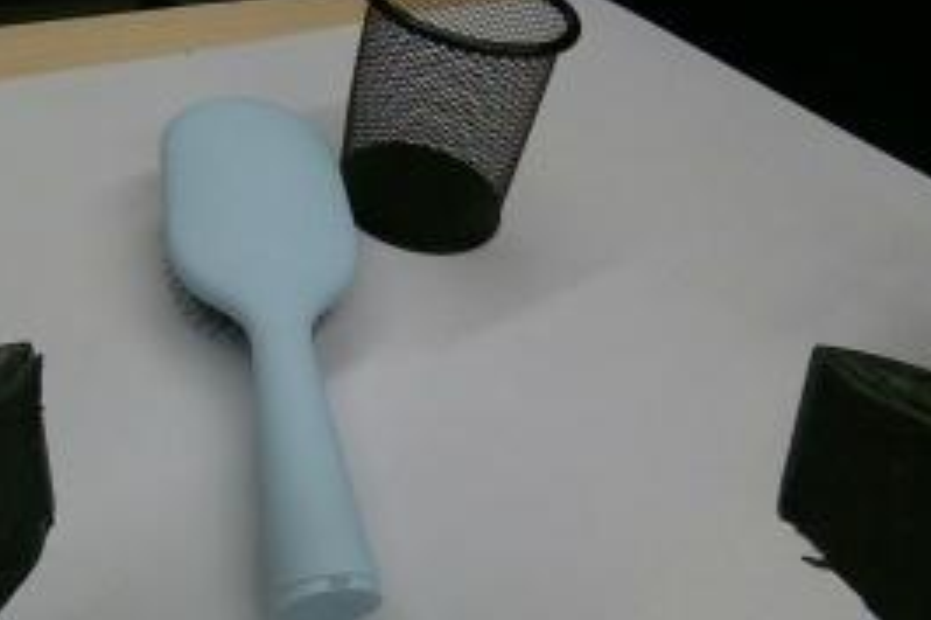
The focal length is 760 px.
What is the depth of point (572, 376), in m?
0.309
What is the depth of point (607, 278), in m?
0.361
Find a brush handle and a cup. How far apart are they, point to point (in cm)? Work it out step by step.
Brush handle: pixel (320, 555), depth ≈ 19.8 cm
Cup: pixel (442, 155), depth ≈ 31.1 cm
Gap across the image ≈ 14.3 cm
Depth gap = 31.1 − 19.8 = 11.3 cm
Distance = √(gap across the image² + depth gap²) = √(14.3² + 11.3²) = 18.2 cm
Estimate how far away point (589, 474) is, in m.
0.275
